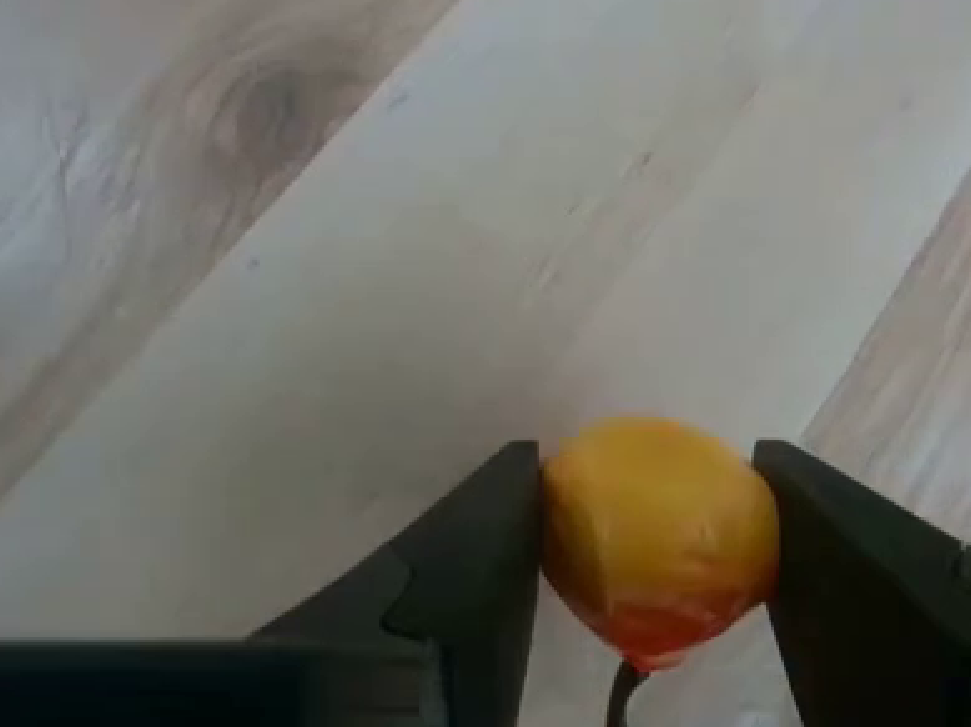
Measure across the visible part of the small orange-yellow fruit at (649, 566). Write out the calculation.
True size ≈ 2.6 cm
Opposite edges: (562, 600), (776, 518)
Apparent size = √((776 − 562)² + (600 − 518)²) = 229 px
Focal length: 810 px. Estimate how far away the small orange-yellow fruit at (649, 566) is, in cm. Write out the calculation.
Depth = focal length × true size ÷ apparent size = 810 × 2.6 ÷ 229 = 9.2 cm
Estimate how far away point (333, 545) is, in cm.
10.9
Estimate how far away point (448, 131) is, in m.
0.116
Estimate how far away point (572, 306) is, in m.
0.123
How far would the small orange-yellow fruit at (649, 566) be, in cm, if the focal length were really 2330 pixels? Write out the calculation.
Depth = focal length × true size ÷ apparent size = 2330 × 2.6 ÷ 229 = 26.5 cm
